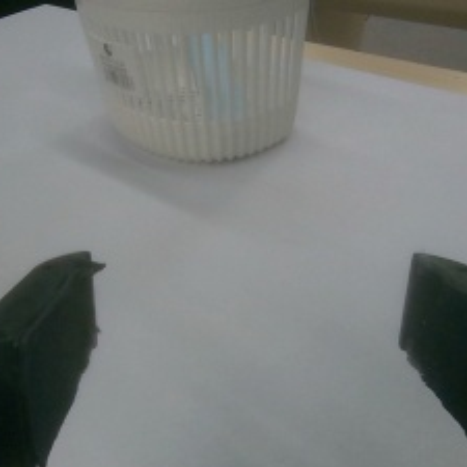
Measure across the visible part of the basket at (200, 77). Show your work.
Real size ≈ 12.9 cm
Edges: (100, 80), (299, 80)
Size in the image = 299 - 100 = 199 px
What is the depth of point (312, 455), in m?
0.158
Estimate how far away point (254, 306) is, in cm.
20.9
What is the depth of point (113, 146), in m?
0.327
